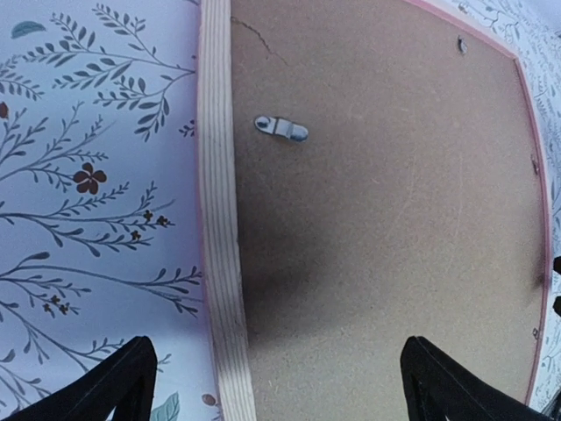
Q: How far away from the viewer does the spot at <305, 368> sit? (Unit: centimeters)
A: 13.9 cm from the camera.
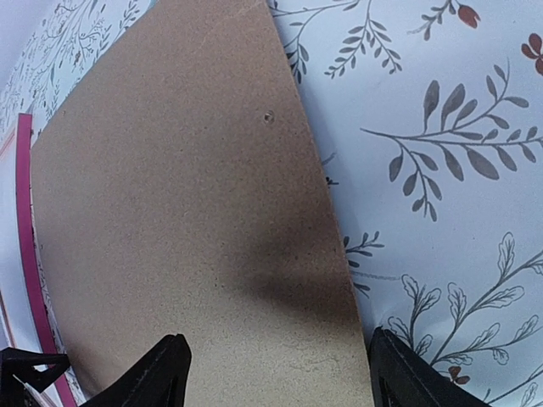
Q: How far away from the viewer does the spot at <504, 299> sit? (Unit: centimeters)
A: 7.3 cm from the camera.
